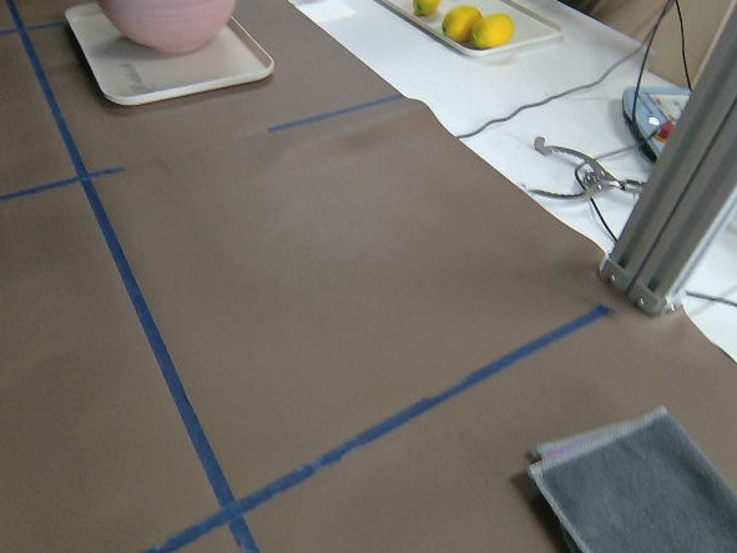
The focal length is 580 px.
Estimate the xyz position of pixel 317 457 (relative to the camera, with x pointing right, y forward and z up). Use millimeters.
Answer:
(-35, 396, -123)

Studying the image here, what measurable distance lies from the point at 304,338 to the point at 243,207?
17.8cm

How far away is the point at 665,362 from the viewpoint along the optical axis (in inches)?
18.48

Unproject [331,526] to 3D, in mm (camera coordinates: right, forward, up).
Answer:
(-23, 364, -157)

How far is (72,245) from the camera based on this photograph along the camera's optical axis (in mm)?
526

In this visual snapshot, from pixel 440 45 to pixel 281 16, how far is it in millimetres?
343

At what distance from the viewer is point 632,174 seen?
0.840 meters

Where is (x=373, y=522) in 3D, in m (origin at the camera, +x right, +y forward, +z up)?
(0.003, 0.367, -0.156)

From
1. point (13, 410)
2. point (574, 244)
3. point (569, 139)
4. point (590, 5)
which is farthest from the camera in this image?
point (590, 5)

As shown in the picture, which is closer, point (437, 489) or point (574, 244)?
point (437, 489)

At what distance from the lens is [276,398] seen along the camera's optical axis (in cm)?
42.6

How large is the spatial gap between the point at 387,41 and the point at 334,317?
0.796 m

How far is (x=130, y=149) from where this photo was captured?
63.6 centimetres

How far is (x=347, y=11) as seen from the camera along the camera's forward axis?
1.201 metres

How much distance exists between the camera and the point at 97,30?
0.832 metres

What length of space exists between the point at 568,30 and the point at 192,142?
2.989ft

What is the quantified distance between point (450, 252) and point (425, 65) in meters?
0.616

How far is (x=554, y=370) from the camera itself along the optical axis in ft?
1.504

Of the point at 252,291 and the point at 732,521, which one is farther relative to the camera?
the point at 252,291

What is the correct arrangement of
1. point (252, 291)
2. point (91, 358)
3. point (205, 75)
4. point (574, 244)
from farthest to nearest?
point (205, 75), point (574, 244), point (252, 291), point (91, 358)

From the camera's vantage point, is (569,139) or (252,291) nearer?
(252,291)

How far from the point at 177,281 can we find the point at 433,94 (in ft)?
2.062

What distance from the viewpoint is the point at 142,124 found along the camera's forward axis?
2.205ft
